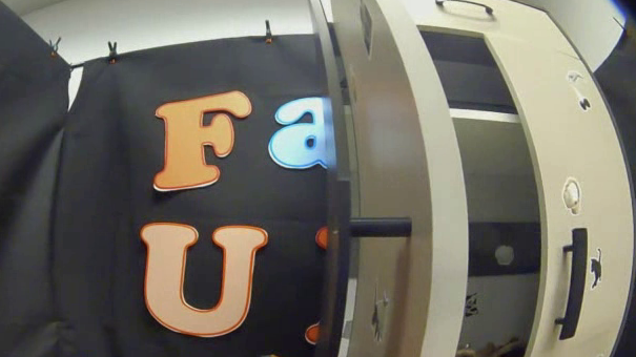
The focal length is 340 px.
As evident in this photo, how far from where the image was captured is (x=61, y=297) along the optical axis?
668 millimetres

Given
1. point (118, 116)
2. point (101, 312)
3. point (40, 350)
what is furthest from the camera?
point (118, 116)

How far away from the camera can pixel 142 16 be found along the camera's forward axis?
128.7 centimetres

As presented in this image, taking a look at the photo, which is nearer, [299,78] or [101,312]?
[101,312]

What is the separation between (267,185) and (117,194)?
469mm

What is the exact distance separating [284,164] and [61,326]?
85.2cm

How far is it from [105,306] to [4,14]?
112.3 cm

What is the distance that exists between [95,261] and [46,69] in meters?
0.786

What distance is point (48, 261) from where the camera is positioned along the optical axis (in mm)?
653

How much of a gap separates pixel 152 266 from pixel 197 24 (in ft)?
3.768

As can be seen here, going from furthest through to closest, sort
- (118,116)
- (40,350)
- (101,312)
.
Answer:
(118,116) → (101,312) → (40,350)

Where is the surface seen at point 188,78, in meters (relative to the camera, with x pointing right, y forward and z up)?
(-0.423, 1.077, 0.412)

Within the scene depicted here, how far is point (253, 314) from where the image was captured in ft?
2.822

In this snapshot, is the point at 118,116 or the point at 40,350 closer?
the point at 40,350

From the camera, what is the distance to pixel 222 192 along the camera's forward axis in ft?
3.070

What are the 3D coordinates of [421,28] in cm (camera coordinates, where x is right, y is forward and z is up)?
(20.5, 51.6, 28.4)

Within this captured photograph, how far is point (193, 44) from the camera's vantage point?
1.143m

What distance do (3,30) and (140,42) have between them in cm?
67.7

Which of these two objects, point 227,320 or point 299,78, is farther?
point 299,78

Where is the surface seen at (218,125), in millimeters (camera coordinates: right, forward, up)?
(-301, 1006, 191)

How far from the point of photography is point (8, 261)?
53.7 cm

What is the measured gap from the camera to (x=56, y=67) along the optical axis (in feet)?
2.900

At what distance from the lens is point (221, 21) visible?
50.26 inches
